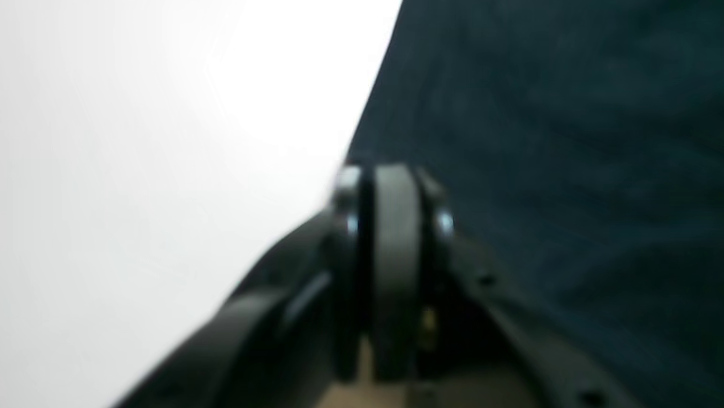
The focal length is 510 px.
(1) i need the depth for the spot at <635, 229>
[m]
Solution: Around 0.190 m
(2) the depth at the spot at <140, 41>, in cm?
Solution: Around 20.1 cm
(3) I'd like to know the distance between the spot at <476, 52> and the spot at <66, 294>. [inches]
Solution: Around 6.9 in
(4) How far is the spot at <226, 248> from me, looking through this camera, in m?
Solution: Around 0.181 m
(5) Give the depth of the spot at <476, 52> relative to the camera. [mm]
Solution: Around 206 mm
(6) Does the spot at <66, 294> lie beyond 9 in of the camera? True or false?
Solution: False
